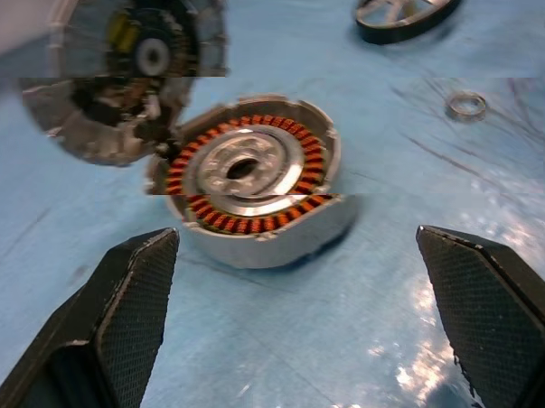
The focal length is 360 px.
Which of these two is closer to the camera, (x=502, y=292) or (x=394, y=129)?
(x=502, y=292)

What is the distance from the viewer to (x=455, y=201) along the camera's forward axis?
0.557ft

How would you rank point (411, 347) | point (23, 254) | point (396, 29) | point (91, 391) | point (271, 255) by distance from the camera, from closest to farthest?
point (91, 391)
point (411, 347)
point (271, 255)
point (23, 254)
point (396, 29)

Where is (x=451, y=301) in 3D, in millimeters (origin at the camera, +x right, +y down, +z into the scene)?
(44, 24, 89)

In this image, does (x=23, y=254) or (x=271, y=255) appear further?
(x=23, y=254)

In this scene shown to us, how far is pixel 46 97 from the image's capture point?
0.131 meters

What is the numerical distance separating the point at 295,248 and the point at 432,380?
7.1cm

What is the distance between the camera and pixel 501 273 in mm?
71

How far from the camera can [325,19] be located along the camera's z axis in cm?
32.7

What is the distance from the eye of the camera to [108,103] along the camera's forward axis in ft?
0.516

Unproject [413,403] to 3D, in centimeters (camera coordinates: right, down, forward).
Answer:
(4.8, 6.9, 12.2)

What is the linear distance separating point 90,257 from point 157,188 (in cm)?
5.8

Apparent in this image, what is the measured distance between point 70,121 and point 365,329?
144mm

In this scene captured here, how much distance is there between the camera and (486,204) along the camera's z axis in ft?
0.542

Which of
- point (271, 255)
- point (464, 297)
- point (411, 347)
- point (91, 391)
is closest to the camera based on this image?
point (91, 391)

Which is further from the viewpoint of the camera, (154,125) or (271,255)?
(154,125)

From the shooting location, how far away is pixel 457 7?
0.267 meters

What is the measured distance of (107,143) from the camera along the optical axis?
163mm

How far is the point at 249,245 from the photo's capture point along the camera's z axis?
0.152 meters

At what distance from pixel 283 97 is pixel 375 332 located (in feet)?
0.404

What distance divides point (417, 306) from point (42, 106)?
16.3 cm

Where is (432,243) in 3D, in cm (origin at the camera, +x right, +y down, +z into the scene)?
(4.4, 1.1, 9.8)
